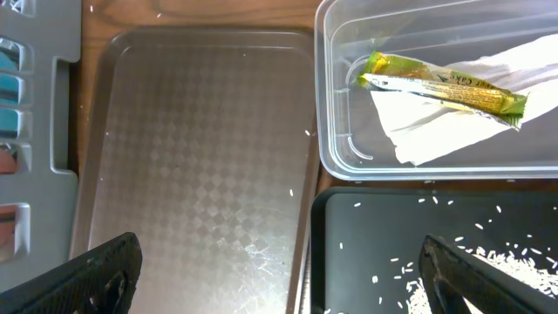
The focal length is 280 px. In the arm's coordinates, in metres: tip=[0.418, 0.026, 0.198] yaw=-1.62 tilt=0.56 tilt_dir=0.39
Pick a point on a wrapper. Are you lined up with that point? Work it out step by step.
Wrapper: at (445, 83)
Going straight down, the gripper lands at: (329, 204)
Offset right in the image ≈ 0.102 m
Offset up in the image ≈ 0.108 m
Image right, in the arm's axes = (cos(yaw), sin(yaw)) = (cos(-1.62), sin(-1.62)) = (-0.049, -0.999)
Image up, in the arm's axes = (-sin(yaw), cos(yaw)) = (0.999, -0.049)
Move = offset right × image right + offset up × image up = 0.102 × (-0.049, -0.999) + 0.108 × (0.999, -0.049) = (0.103, -0.107) m
New position = tip + move = (0.418, 0.026) + (0.103, -0.107) = (0.521, -0.081) m
Length of the move = √(0.103² + (-0.107)²) = 0.149 m
Lined up (within 0.02 m)? 0.149 ≥ 0.02, so no
